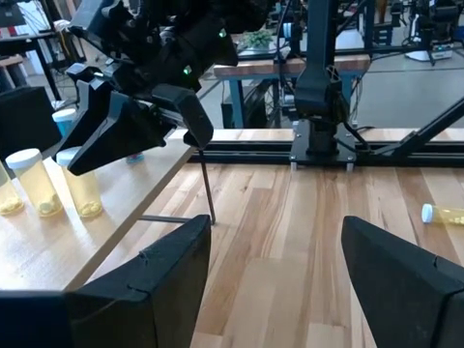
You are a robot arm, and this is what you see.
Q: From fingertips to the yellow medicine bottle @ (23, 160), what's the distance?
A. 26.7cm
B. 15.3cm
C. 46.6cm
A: A. 26.7cm
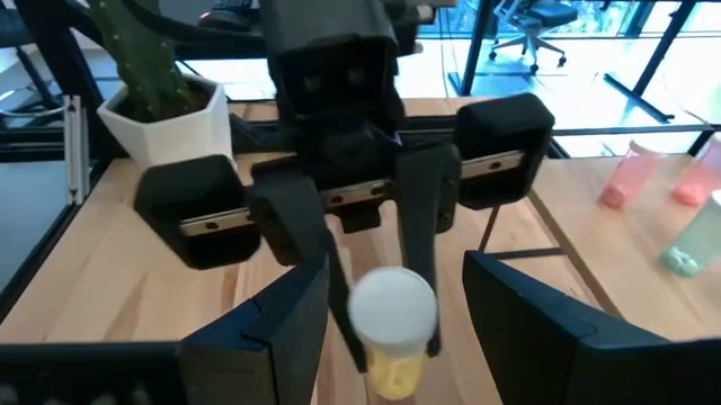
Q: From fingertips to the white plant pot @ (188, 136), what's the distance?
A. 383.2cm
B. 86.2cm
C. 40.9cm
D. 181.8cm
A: C. 40.9cm
